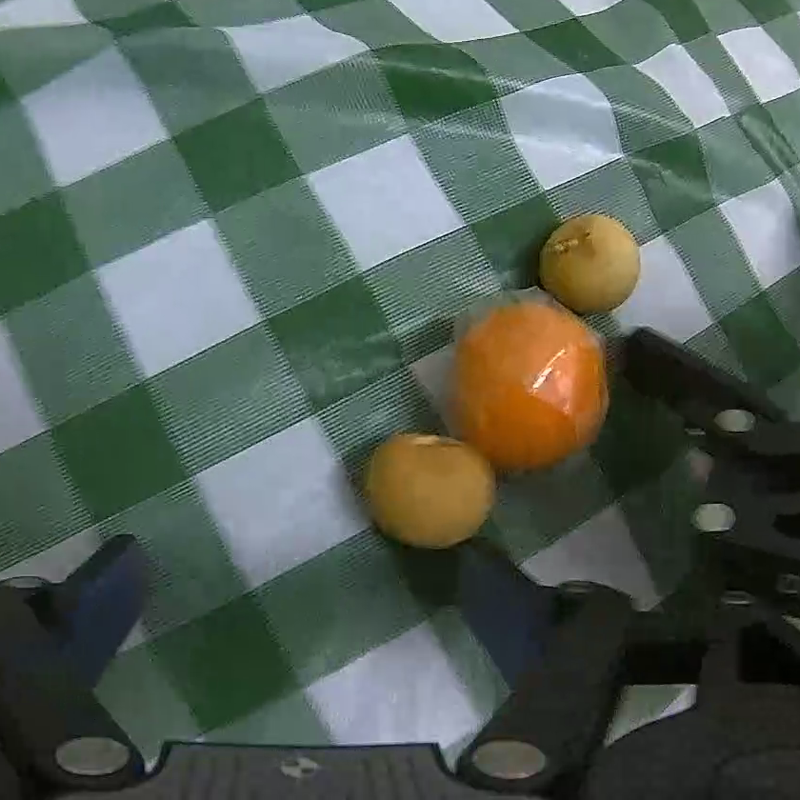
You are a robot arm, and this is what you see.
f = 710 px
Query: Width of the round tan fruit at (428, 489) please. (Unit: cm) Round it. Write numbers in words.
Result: Three centimetres
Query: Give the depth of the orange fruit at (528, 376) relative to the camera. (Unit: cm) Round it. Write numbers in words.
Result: Fourteen centimetres
